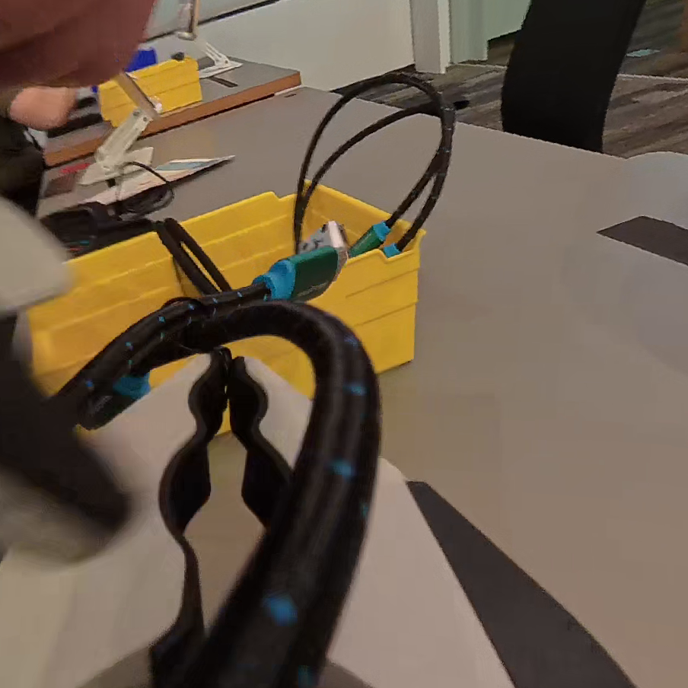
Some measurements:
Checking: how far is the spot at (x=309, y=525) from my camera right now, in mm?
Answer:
It's about 65 millimetres away.
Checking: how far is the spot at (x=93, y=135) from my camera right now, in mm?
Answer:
It's about 1707 millimetres away.
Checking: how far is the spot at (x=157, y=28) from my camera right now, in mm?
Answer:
It's about 4664 millimetres away.
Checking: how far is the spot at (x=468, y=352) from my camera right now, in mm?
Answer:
It's about 497 millimetres away.
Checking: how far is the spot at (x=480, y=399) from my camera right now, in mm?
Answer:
It's about 443 millimetres away.
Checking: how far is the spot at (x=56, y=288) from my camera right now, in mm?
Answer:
It's about 85 millimetres away.
